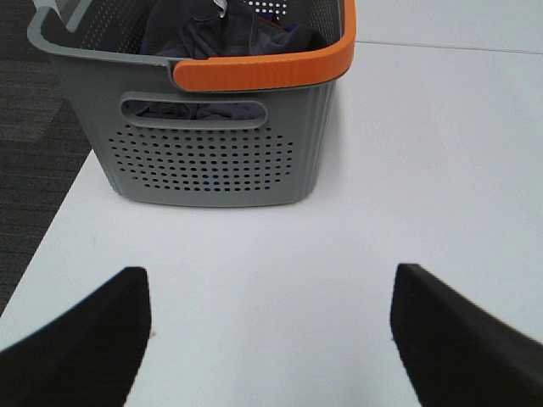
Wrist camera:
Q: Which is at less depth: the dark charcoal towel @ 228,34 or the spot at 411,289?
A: the spot at 411,289
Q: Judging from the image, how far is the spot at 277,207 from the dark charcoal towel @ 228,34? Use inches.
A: 9.5 inches
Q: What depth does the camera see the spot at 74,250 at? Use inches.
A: 16.7 inches
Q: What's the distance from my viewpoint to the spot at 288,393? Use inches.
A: 13.3 inches
